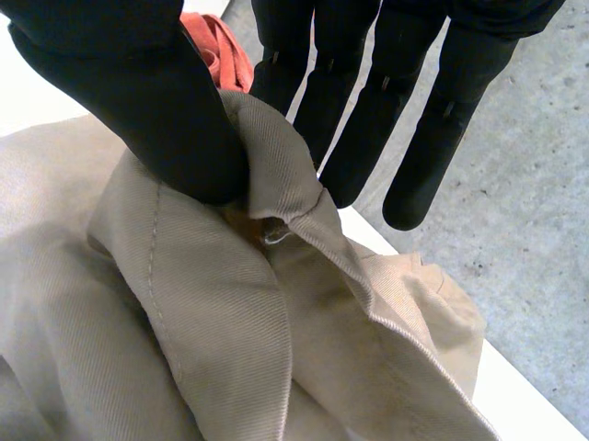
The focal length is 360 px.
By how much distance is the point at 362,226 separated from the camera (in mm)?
629

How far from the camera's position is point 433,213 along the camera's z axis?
611 millimetres

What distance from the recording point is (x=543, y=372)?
526mm

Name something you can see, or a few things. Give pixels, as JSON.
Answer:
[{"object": "beige garment", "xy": [184, 322]}]

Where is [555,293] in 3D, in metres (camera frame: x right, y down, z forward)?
(0.382, 0.110, 0.520)

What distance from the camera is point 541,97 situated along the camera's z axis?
531mm

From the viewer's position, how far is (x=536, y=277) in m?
0.532

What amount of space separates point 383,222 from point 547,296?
26.8 cm

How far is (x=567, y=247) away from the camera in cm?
51.2

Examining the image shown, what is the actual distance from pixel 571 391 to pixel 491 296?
0.158m

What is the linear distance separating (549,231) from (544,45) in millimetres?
274

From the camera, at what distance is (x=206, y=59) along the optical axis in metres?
0.538

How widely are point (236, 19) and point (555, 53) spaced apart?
65.1cm

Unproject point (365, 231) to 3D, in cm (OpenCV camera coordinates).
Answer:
(12.8, 2.3, 62.5)

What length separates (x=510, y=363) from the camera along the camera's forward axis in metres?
0.547
